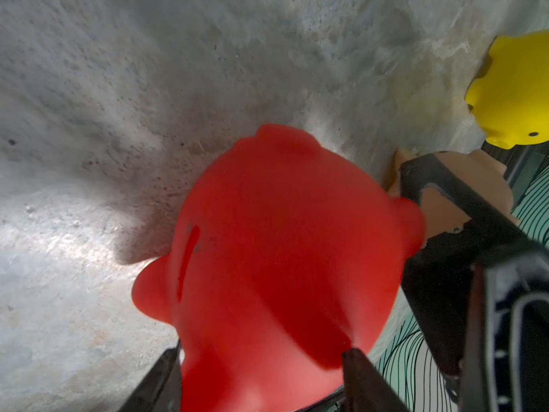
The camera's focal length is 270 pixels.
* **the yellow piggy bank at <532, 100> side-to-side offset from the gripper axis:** right 0.286m
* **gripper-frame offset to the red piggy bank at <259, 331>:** right 0.000m / up 0.016m / back 0.003m
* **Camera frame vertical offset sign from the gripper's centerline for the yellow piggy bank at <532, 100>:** up
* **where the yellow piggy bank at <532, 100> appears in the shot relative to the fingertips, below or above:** above
